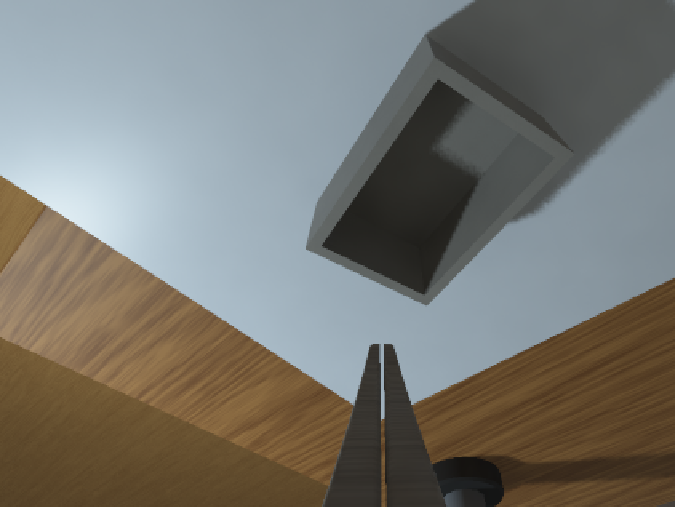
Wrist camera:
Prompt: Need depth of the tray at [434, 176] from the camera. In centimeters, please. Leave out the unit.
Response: 25.4

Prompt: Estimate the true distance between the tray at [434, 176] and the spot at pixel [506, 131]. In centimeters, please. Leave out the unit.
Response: 5.0

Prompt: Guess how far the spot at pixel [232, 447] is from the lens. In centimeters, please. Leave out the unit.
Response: 200.5

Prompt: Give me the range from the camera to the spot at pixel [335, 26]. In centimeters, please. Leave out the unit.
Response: 20.9

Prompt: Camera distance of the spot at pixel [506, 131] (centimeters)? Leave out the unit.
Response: 23.1

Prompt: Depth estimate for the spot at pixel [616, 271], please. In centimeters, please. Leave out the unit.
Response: 29.1

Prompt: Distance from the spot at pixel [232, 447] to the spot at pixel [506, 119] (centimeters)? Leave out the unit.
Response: 209.6

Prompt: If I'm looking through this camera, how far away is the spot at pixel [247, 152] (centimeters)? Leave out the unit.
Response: 26.0

